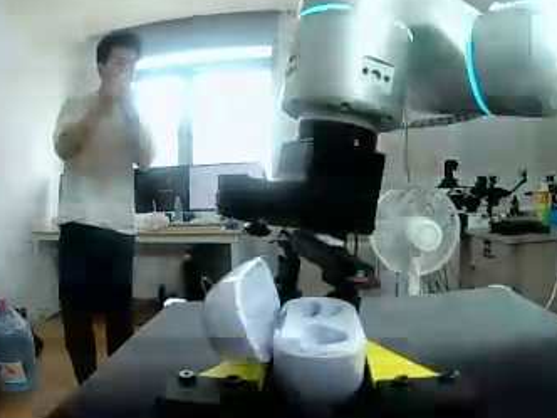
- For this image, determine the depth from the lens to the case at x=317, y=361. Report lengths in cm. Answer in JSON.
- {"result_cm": 8.7}
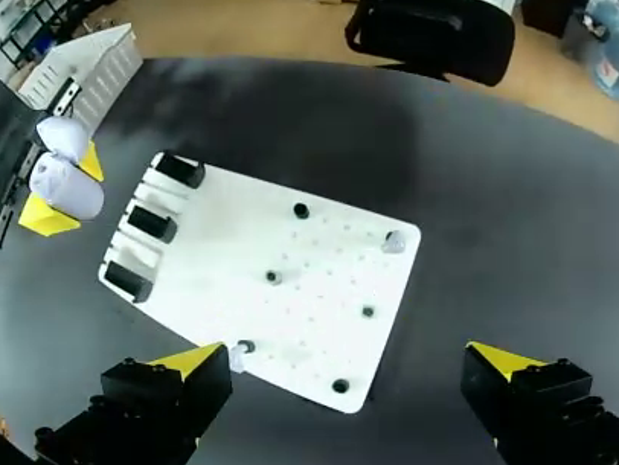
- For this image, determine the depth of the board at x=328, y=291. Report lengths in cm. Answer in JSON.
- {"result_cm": 25.1}
